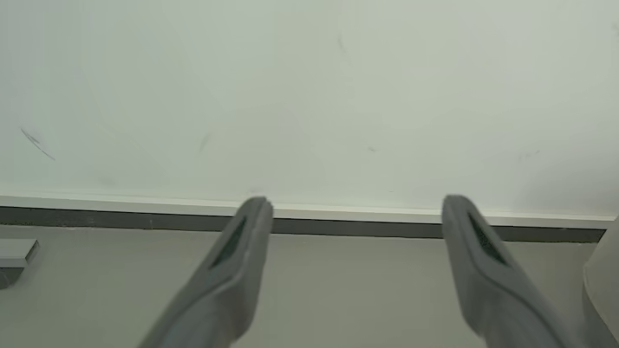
Of the spot at [214, 194] and the spot at [462, 253], the one sitting further away is the spot at [214, 194].
The camera is separated from the spot at [395, 325] by 66.8 cm.
The straight-line distance between the spot at [395, 325] and the spot at [151, 255] is 43.5 cm.
The spot at [151, 255] is at a depth of 76.2 cm.
The spot at [358, 184] has a depth from the camera of 77.0 cm.
Along the camera's viewing axis, the spot at [65, 310] is 66.1 cm out.
